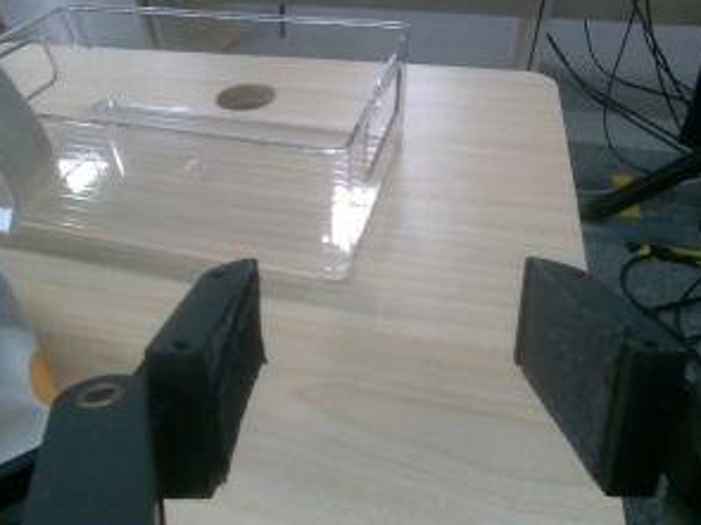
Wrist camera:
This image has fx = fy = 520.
depth to point <129, 176>: 264 millimeters
range to point <445, 519>: 184 millimeters
point <476, 383> camera range: 223 millimeters
closer to camera (point <428, 146> vs point <53, 521>): Point <53, 521>
distance from camera to point <483, 378>: 225 millimeters
distance point <657, 148> to point <129, 176>: 1600 millimeters
